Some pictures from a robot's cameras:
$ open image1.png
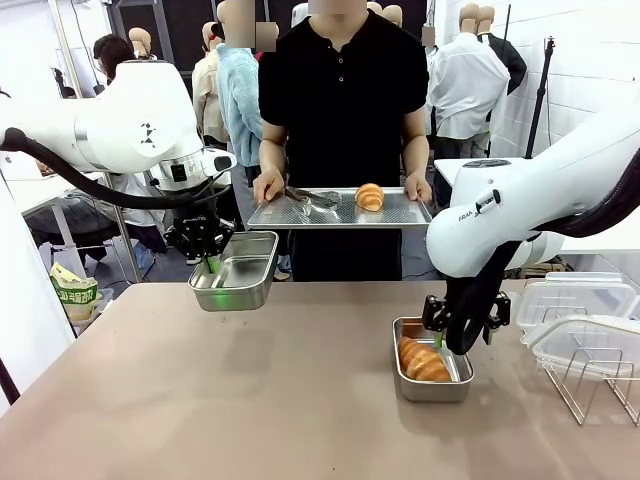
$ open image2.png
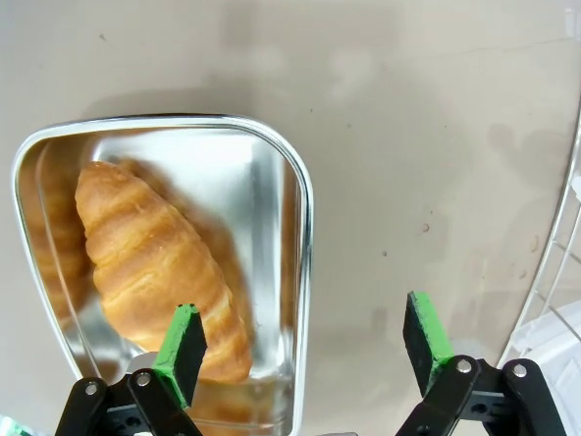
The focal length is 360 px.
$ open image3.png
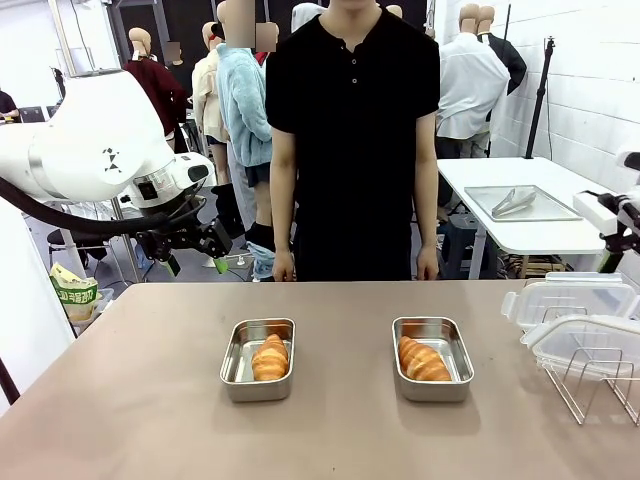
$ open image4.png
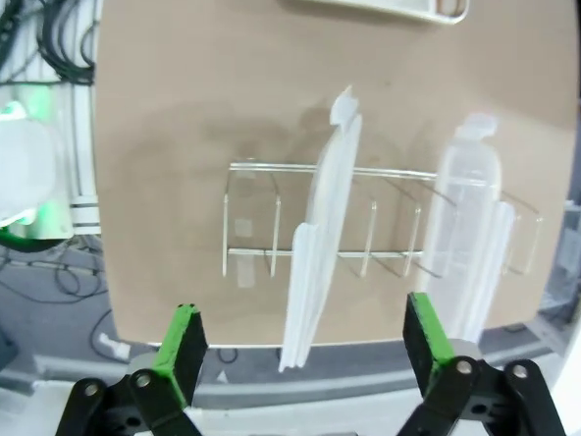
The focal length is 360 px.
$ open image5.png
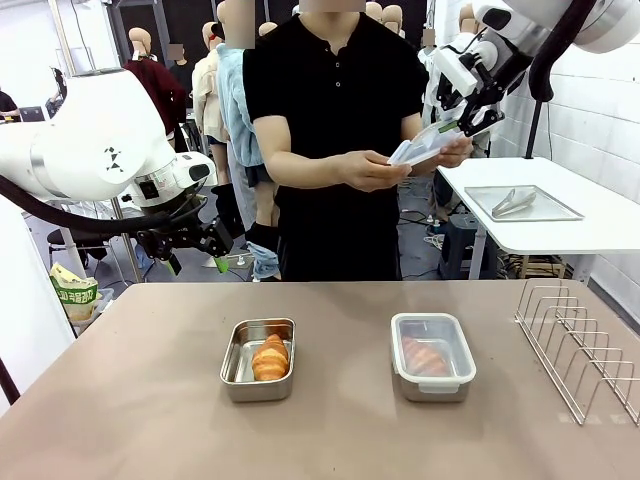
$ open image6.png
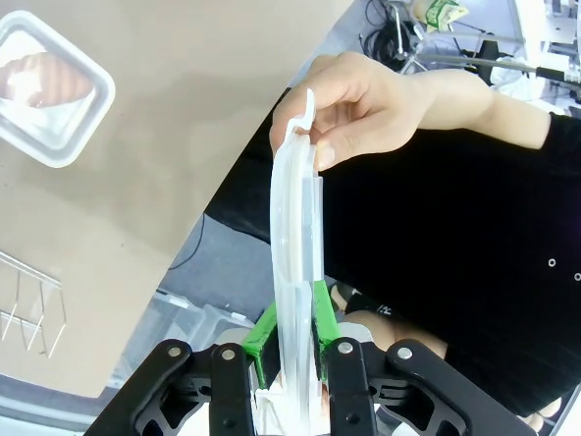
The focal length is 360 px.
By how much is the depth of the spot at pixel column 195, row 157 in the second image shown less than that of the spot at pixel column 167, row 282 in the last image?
56.6 inches

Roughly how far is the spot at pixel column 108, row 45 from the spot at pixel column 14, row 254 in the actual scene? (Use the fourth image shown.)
51.2 inches

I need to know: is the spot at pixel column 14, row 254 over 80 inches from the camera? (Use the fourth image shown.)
Nope

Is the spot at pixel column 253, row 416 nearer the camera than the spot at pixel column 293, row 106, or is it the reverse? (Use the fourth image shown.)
The spot at pixel column 293, row 106

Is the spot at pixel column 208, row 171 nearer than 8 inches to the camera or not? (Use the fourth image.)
Nope

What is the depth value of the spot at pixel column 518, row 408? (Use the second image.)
2.8 inches

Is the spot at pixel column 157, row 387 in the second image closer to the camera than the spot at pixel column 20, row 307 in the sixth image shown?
Yep

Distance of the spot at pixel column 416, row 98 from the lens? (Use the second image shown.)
6.1 inches

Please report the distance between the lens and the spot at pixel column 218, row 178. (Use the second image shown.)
6.8 inches

